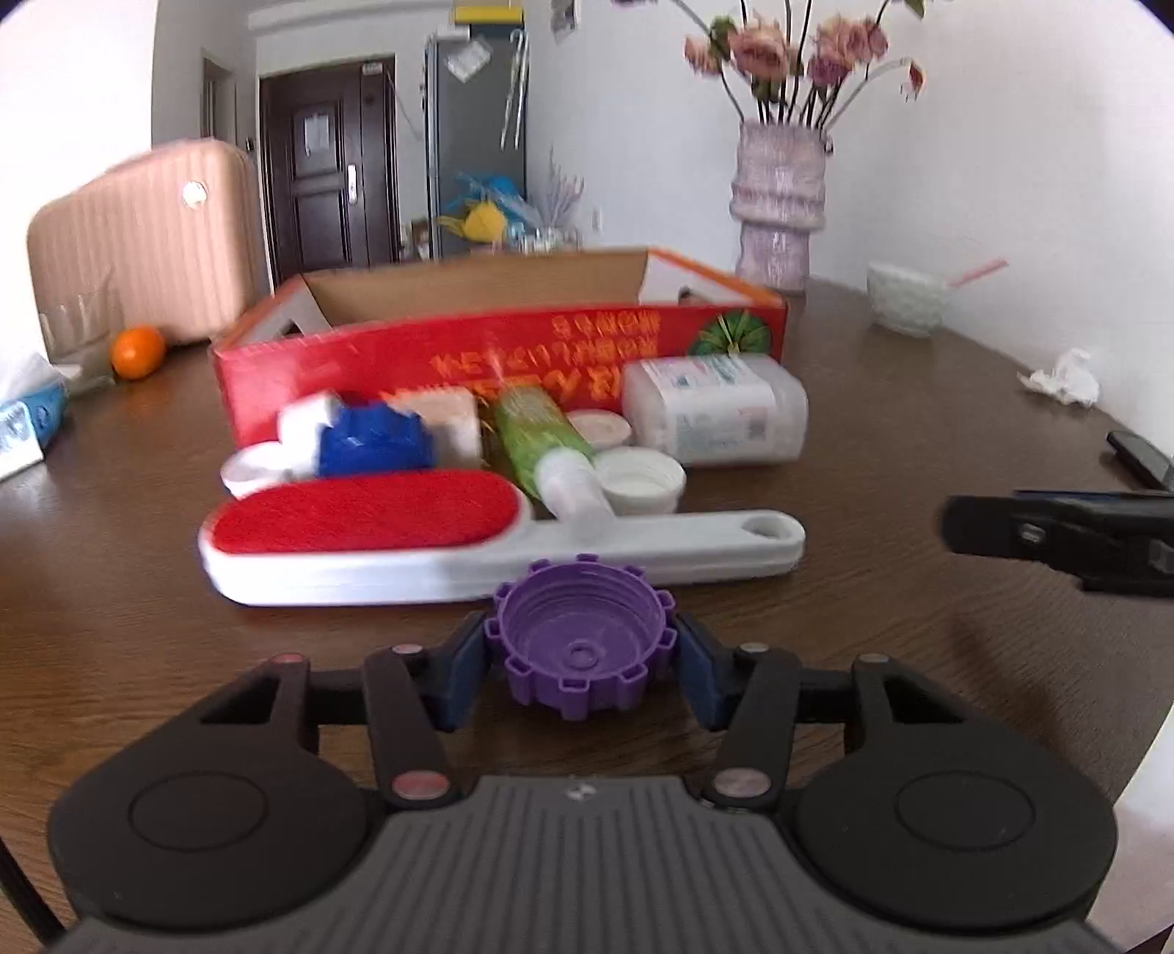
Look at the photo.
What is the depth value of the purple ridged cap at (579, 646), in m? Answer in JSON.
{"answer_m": 0.144}
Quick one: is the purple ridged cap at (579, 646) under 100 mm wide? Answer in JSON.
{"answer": true}
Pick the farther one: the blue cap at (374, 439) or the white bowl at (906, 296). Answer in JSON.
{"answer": "white bowl"}
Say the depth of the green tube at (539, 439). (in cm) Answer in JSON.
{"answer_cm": 23.0}
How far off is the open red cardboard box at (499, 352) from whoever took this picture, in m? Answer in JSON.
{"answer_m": 0.271}
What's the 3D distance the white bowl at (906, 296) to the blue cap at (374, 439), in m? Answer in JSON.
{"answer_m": 0.585}
